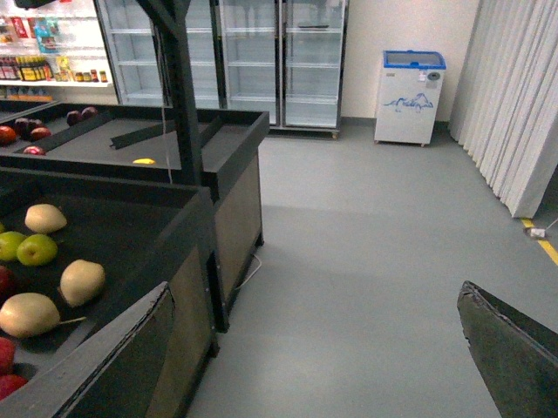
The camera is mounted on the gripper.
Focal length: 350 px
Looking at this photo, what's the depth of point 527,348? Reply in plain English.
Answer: 7.5 centimeters from the camera.
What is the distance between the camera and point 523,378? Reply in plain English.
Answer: Estimated at 7.6 centimeters.
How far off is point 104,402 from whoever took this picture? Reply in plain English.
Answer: Around 6.9 centimeters.
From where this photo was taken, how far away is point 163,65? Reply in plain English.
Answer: Approximately 104.0 centimeters.
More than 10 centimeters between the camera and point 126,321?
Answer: no
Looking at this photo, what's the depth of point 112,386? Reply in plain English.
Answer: I'd estimate 7.2 centimeters.
